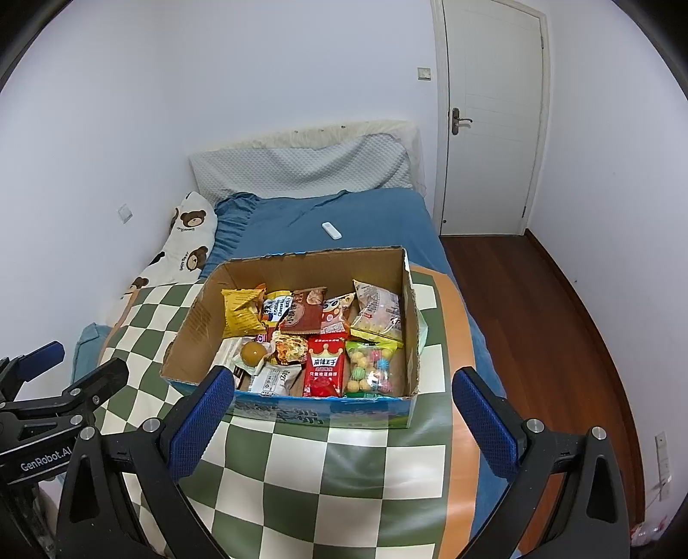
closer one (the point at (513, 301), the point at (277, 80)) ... The point at (277, 80)
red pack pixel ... (324, 372)
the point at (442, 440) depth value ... 0.29 meters
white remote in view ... Yes
